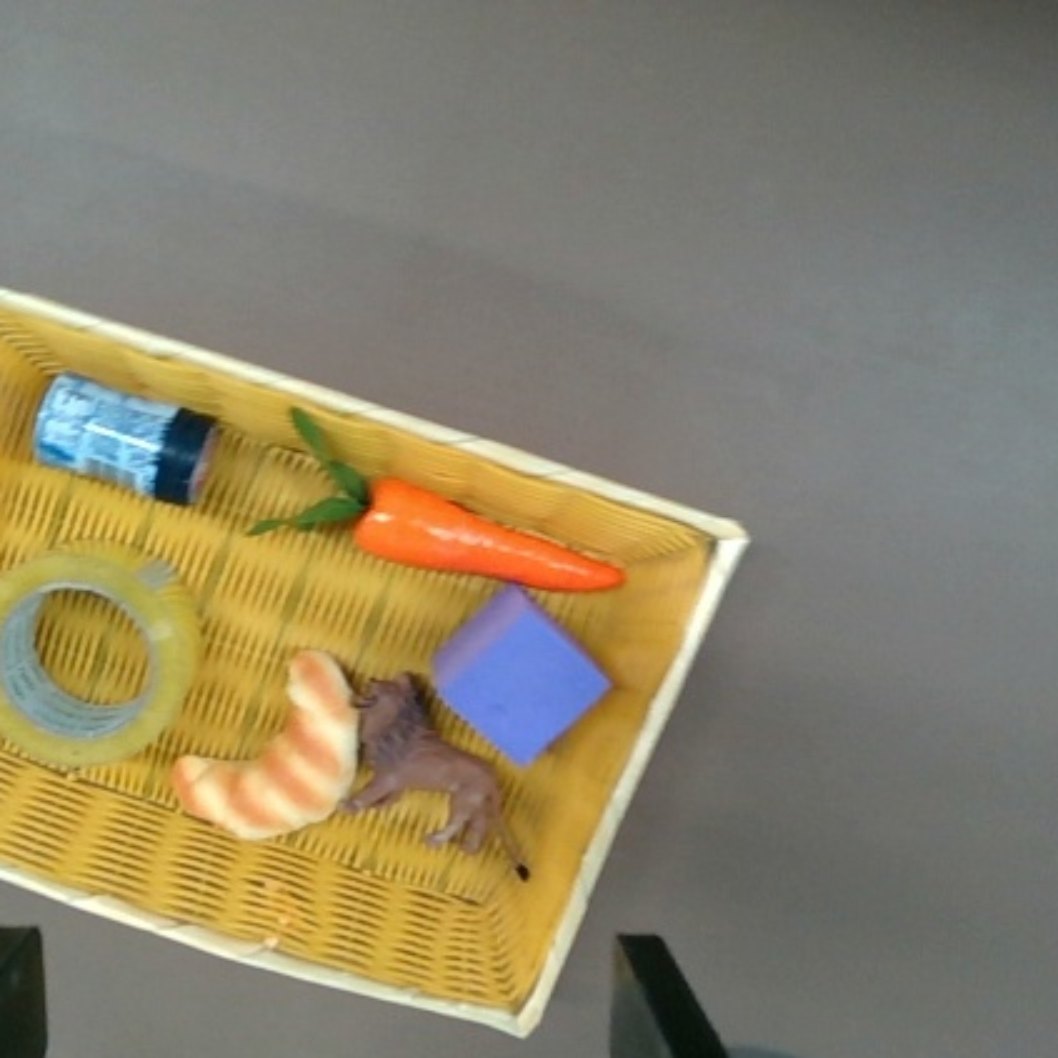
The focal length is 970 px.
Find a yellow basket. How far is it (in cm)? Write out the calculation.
Position in the image: (353, 906)
Endpoints: (175, 935), (348, 397)
Size in the image = √((348 − 175)² + (935 − 397)²) = 565 px
True size ≈ 29.3 cm
Depth = focal length × true size / size in the image = 970 × 29.3 / 565 = 50.3 cm
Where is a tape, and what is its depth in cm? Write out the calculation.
Position in the image: (58, 726)
Endpoints: (81, 549), (81, 766)
Size in the image = 766 − 549 = 217 px
True size ≈ 11.4 cm
Depth = focal length × true size / size in the image = 970 × 11.4 / 217 = 51.0 cm
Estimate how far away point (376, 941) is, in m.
0.530
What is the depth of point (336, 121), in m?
0.486
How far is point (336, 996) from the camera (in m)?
0.582
